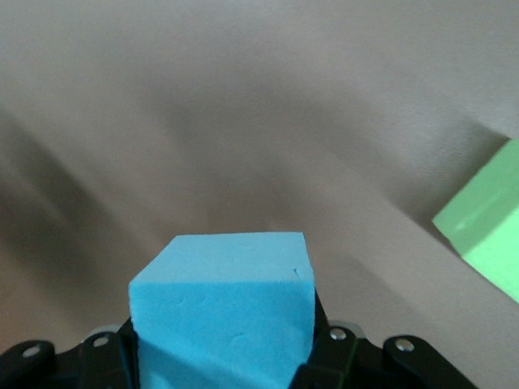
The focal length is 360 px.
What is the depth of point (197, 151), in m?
0.24
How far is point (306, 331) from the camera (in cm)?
10.9
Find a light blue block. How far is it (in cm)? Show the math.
Location: (221, 306)
Edge pixels: (131, 310), (313, 310)
Size in pixels = 313 - 131 = 182 px
True size ~ 5.8 cm
Depth = focal length * true size / size in pixels = 360 * 5.8 / 182 = 11.5 cm
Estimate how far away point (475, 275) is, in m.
0.20
